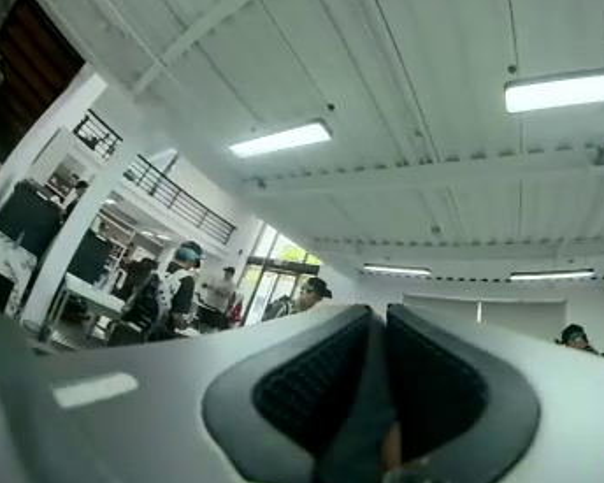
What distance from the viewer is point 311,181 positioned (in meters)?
2.98

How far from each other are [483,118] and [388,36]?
2.990ft

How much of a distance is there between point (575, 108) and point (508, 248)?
2361 mm

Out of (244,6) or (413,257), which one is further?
(413,257)

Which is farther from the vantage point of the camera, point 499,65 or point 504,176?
point 504,176

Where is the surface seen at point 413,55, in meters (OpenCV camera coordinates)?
(0.633, -1.126, 1.249)

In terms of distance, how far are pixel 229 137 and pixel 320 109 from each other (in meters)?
1.38

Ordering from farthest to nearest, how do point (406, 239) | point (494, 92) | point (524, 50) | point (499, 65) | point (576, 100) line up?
point (406, 239) > point (494, 92) > point (499, 65) > point (524, 50) > point (576, 100)

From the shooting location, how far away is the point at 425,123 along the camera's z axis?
1.71m

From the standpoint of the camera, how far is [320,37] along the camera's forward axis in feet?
4.59

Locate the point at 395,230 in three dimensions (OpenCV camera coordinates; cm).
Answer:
(131.5, -11.9, 363.3)

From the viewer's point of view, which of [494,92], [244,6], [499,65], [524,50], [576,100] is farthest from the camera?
[244,6]

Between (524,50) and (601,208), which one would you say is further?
(601,208)

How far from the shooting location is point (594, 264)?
245.7 centimetres

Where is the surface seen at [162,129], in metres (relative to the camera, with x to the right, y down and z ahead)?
(-1.697, -1.209, 2.926)

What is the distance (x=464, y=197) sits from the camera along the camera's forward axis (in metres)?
2.35

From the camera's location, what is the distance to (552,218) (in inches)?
82.23

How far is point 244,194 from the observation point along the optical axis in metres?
3.88

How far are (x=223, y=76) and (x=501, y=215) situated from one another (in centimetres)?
315.9

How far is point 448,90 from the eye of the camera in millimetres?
1358

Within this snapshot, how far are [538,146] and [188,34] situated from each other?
2.80m

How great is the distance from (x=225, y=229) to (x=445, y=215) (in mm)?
5366

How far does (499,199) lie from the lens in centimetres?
215.2
